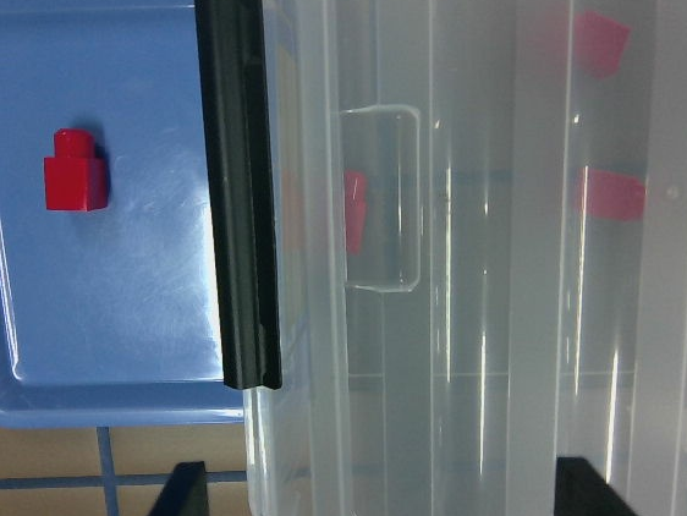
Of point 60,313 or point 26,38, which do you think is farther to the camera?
point 60,313

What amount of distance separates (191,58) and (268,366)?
249mm

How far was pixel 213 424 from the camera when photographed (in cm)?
44.2

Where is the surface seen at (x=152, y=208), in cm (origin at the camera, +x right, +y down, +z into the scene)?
(-14.0, -3.6, 41.3)

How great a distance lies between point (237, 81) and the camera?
22.9cm

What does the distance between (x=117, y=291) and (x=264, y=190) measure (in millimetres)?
236

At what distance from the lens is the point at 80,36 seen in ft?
1.287

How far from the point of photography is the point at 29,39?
0.392 m

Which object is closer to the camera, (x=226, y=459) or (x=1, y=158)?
(x=1, y=158)

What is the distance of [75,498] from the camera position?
453mm

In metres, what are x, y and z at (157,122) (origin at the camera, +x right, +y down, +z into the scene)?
(-0.133, -0.096, 0.403)

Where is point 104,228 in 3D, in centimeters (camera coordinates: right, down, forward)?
(-17.6, -2.2, 41.4)

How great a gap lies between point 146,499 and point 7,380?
5.63 inches

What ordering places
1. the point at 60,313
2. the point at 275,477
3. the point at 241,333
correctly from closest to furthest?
1. the point at 241,333
2. the point at 275,477
3. the point at 60,313

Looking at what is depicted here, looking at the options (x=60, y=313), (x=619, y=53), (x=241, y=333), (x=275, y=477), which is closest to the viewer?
(x=241, y=333)

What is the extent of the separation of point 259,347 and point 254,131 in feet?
0.303

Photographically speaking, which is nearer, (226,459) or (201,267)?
(201,267)

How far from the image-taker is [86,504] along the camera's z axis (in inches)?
17.88

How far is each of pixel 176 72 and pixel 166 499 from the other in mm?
338

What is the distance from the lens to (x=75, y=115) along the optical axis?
0.402 meters

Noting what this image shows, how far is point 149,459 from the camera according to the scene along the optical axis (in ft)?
1.466

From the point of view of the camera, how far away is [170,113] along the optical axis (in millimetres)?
402

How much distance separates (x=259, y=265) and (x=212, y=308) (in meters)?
0.196
